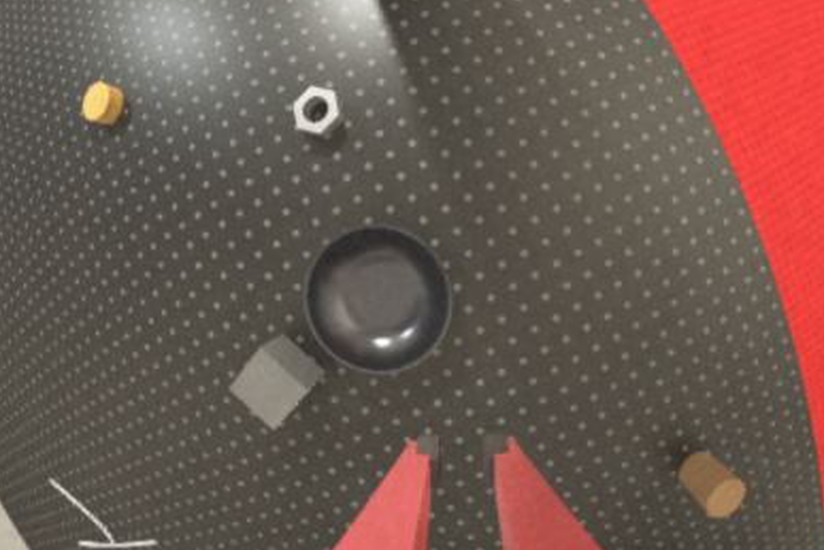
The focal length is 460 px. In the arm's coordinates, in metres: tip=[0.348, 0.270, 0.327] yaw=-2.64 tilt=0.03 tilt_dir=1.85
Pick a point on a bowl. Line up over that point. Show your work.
Bowl: pixel (377, 299)
Going straight down, the gripper lands at: (460, 302)
Offset right in the picture ≈ -0.073 m
Offset up in the picture ≈ 0.005 m
Picture right, in the arm's axes = (cos(yaw), sin(yaw)) = (cos(-2.64), sin(-2.64)) = (-0.877, -0.481)
Picture up, in the arm's axes = (-sin(yaw), cos(yaw)) = (0.481, -0.877)
Move = offset right * picture right + offset up * picture up = -0.073 * (-0.877, -0.481) + 0.005 * (0.481, -0.877) = (0.066, 0.031) m
Target = tip + move = (0.348, 0.270) + (0.066, 0.031) = (0.414, 0.301) m
Length of the move = sqrt(0.066^2 + 0.031^2) = 0.073 m
Lined up before moving (within 0.02 m)? 0.073 >= 0.02, so no
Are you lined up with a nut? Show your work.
Nut: pixel (311, 103)
Going straight down, the gripper lands at: (460, 302)
Offset right in the picture ≈ -0.131 m
Offset up in the picture ≈ 0.181 m
Picture right, in the arm's axes = (cos(yaw), sin(yaw)) = (cos(-2.64), sin(-2.64)) = (-0.877, -0.481)
Picture up, in the arm's axes = (-sin(yaw), cos(yaw)) = (0.481, -0.877)
Move = offset right * picture right + offset up * picture up = -0.131 * (-0.877, -0.481) + 0.181 * (0.481, -0.877) = (0.202, -0.096) m
Target = tip + move = (0.348, 0.270) + (0.202, -0.096) = (0.550, 0.174) m
Length of the move = sqrt(0.202^2 + (-0.096)^2) = 0.224 m
Lined up (within 0.02 m)? 0.224 >= 0.02, so no
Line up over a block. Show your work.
Block: pixel (275, 380)
Going straight down, the gripper lands at: (460, 302)
Offset right in the picture ≈ -0.154 m
Offset up in the picture ≈ -0.057 m
Picture right, in the arm's axes = (cos(yaw), sin(yaw)) = (cos(-2.64), sin(-2.64)) = (-0.877, -0.481)
Picture up, in the arm's axes = (-sin(yaw), cos(yaw)) = (0.481, -0.877)
Move = offset right * picture right + offset up * picture up = -0.154 * (-0.877, -0.481) + (-0.057) * (0.481, -0.877) = (0.108, 0.124) m
Target = tip + move = (0.348, 0.270) + (0.108, 0.124) = (0.456, 0.394) m
Length of the move = sqrt(0.108^2 + 0.124^2) = 0.164 m
Lined up before moving (within 0.02 m)? 0.164 >= 0.02, so no
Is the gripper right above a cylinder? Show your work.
Cylinder: pixel (712, 484)
Going straight down, the gripper lands at: (460, 302)
Offset right in the picture ≈ 0.234 m
Offset up in the picture ≈ -0.177 m
Picture right, in the arm's axes = (cos(yaw), sin(yaw)) = (cos(-2.64), sin(-2.64)) = (-0.877, -0.481)
Picture up, in the arm's axes = (-sin(yaw), cos(yaw)) = (0.481, -0.877)
Move = offset right * picture right + offset up * picture up = 0.234 * (-0.877, -0.481) + (-0.177) * (0.481, -0.877) = (-0.290, 0.043) m
Target = tip + move = (0.348, 0.270) + (-0.290, 0.043) = (0.058, 0.313) m
Length of the move = sqrt((-0.290)^2 + 0.043^2) = 0.293 m
Lined up (within 0.02 m)? 0.293 >= 0.02, so no
